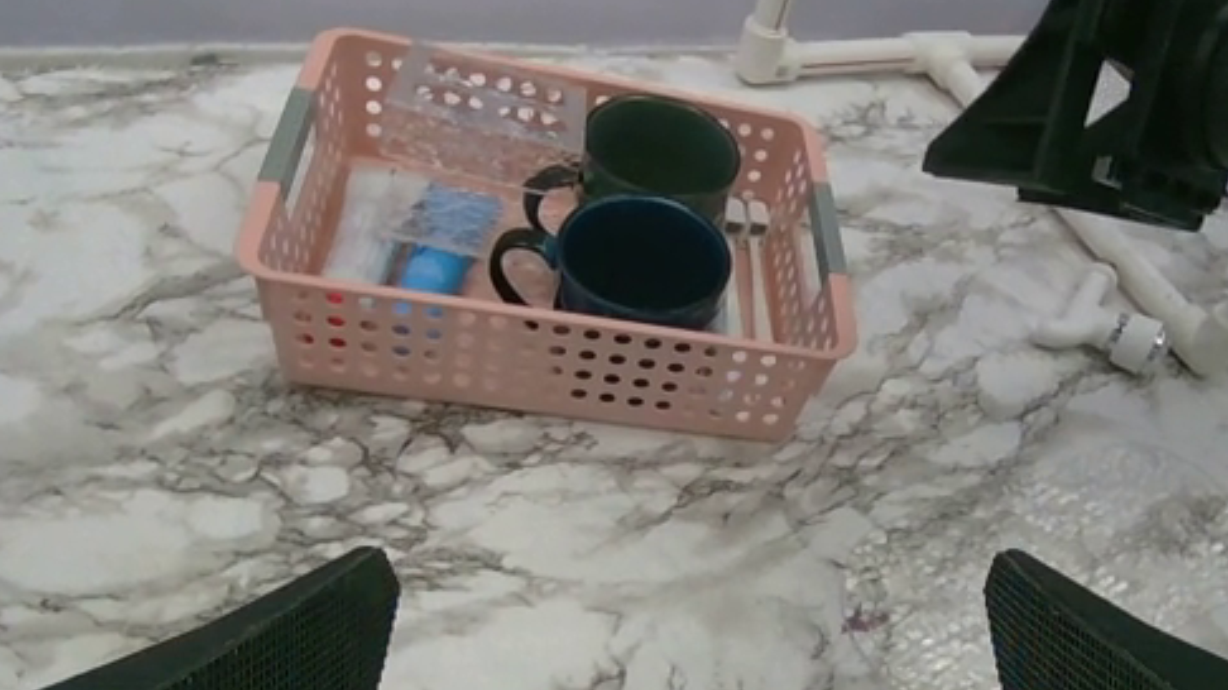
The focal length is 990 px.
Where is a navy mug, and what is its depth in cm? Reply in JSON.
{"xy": [643, 259], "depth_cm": 53.9}
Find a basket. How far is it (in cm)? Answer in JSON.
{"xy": [476, 347], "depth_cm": 48.1}
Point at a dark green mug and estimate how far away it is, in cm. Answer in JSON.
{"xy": [650, 145], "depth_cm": 58.6}
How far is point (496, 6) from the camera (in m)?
0.731
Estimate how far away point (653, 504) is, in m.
0.514
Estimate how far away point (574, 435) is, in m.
0.528
